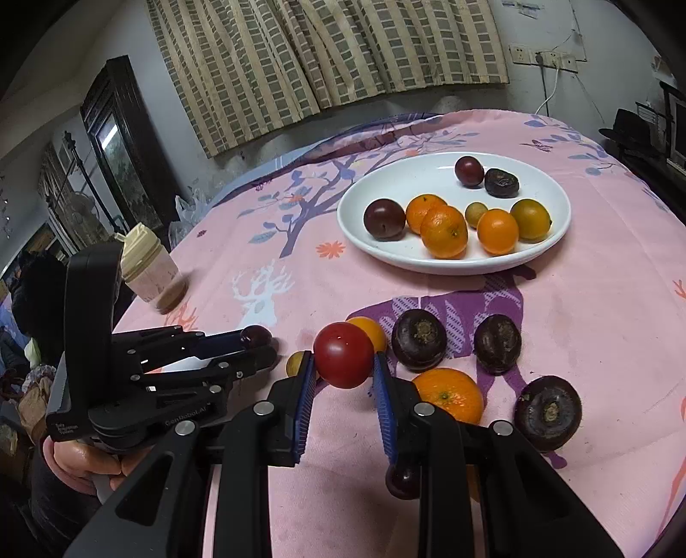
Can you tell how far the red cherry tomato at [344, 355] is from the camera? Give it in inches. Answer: Somewhere near 4.8 inches.
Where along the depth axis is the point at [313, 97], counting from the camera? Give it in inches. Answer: Approximately 31.0 inches.
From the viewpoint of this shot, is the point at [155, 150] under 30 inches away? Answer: No.
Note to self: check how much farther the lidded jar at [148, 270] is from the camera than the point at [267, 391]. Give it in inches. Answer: Around 3.8 inches, I think.
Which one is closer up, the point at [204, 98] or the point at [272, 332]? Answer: Should be the point at [272, 332].
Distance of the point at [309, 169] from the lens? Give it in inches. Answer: About 20.4 inches from the camera.
